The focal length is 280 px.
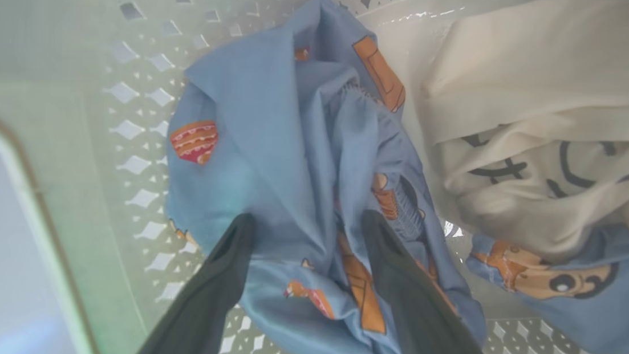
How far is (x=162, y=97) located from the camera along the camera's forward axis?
12.9 centimetres

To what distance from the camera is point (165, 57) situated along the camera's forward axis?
4.83 inches

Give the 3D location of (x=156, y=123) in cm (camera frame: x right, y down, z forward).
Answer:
(-7.4, -2.5, 13.0)

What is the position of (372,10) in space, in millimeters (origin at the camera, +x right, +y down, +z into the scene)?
(31, -88, 143)

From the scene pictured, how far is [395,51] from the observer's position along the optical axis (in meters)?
0.148

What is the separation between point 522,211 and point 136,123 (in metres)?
0.171

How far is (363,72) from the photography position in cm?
12.1

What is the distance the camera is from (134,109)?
0.122m

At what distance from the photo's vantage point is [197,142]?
0.112 metres

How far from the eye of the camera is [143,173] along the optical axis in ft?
0.417

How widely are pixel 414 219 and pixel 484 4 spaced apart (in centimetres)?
11.3

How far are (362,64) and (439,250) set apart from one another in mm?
86

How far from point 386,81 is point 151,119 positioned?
0.359 ft

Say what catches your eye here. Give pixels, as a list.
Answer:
- cream garment [551, 112]

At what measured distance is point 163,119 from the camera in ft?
0.432
